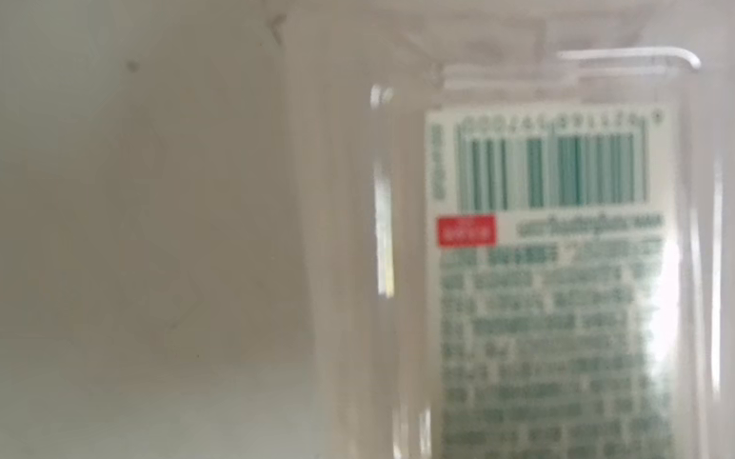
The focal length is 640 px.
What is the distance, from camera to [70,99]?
0.140m

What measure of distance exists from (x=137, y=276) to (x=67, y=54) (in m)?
0.042

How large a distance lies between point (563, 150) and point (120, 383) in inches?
4.58

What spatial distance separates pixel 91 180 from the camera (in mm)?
143

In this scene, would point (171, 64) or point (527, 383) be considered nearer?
point (527, 383)

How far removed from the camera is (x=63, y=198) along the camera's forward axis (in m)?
0.144

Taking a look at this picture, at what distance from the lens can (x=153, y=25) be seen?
0.133 metres

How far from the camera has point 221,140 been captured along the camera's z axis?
0.136m

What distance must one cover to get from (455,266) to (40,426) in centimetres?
11.9

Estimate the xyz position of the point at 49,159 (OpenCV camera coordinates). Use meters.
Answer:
(-0.058, -0.014, 0.143)

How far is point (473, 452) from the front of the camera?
0.071m

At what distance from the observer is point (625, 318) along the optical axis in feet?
0.214

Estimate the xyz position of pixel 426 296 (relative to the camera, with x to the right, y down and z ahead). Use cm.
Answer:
(0.7, 0.7, 6.9)

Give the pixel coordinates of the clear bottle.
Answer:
[522,75]

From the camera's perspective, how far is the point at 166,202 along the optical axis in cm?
14.1

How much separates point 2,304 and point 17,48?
1.86 inches
